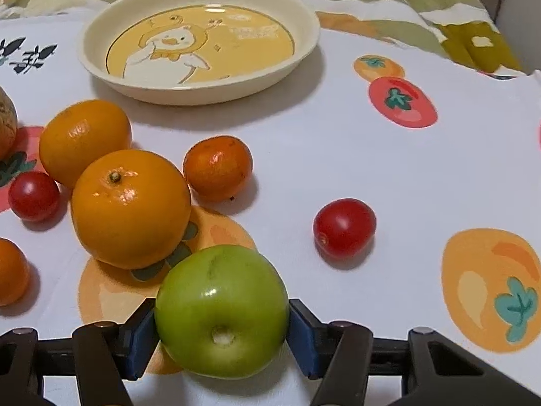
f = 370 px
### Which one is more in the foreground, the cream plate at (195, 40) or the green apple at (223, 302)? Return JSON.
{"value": "green apple"}

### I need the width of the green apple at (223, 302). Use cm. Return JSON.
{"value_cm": 4.5}

